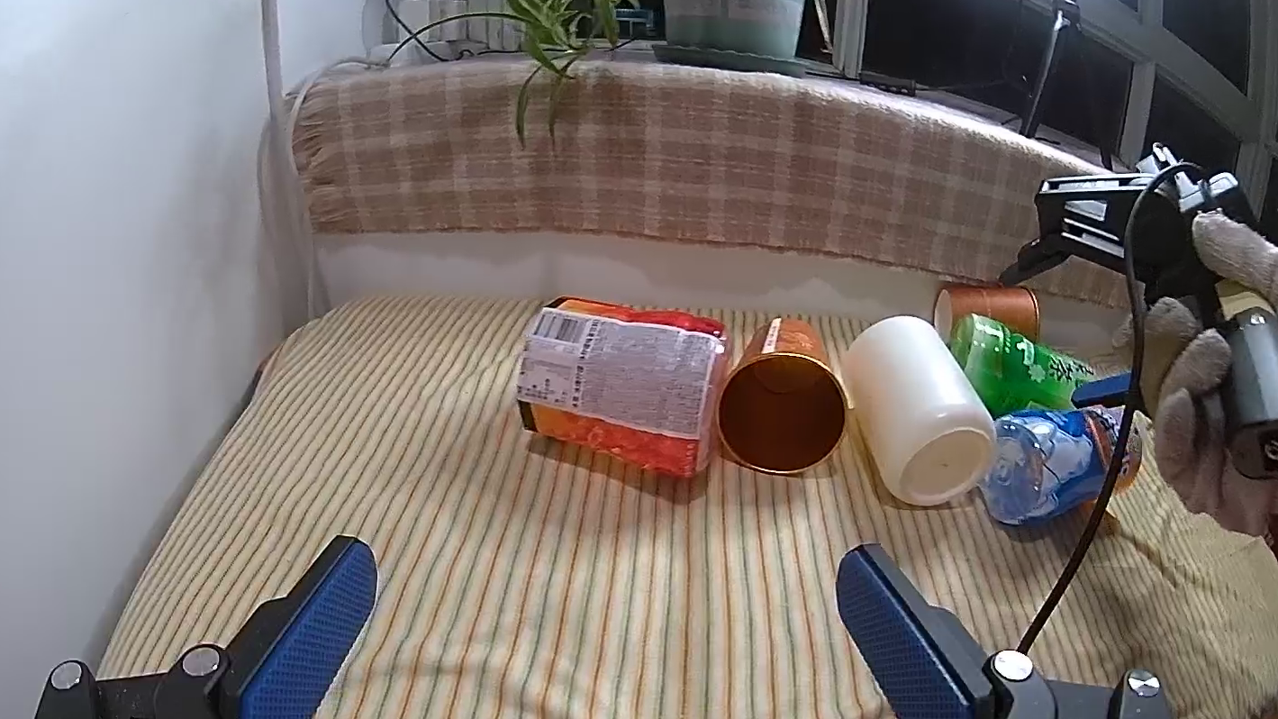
(1) Which side of the white cup seen at column 914, row 416 needs a block so the foil packet seen at column 621, row 385 can't slide sideways into it, left or right, from the camera's view?
Solution: left
(2) If the white cup seen at column 914, row 416 stays put and the foil packet seen at column 621, row 385 is nudged so they touch, which way is the foil packet seen at column 621, row 385 nudged, right or left, as the camera sees it?
Solution: right
